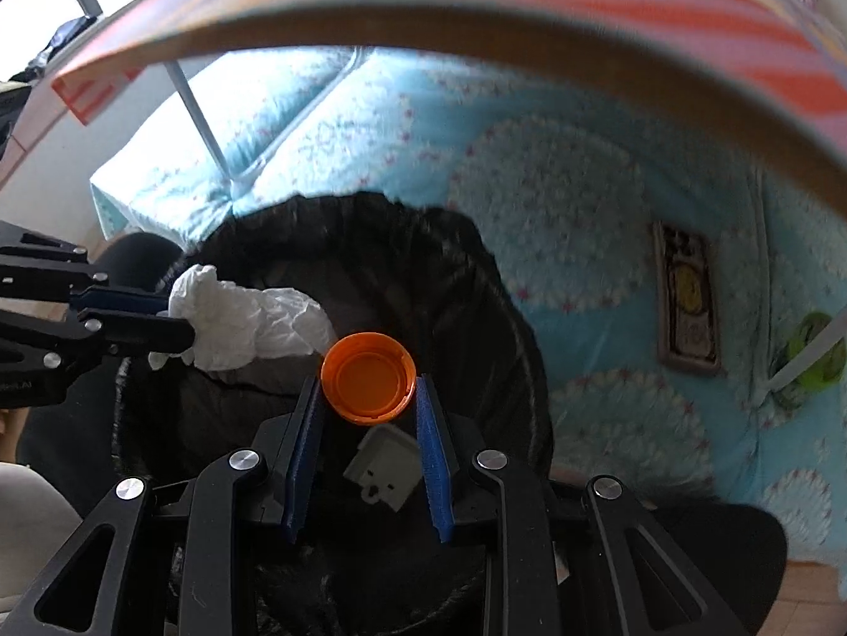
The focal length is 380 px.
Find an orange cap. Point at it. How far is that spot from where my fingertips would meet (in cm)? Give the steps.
Where the fingertips would meet: pixel (378, 403), depth: about 12.9 cm
Orange cap: pixel (367, 373), depth: about 12.2 cm
Forward = object depth - fingertip depth = 12.2 - 12.9 = -0.7 cm
Right of the fingertips: about -0.4 cm
Down from the fingertips: about -1.2 cm
Total distance = sqrt(forward^2 + right^2 + down^2) = sqrt((-0.7)^2 + (-0.4)^2 + (-1.2)^2) = 1.4 cm
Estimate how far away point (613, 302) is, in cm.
28.9
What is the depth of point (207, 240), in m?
0.207
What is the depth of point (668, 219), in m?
0.309
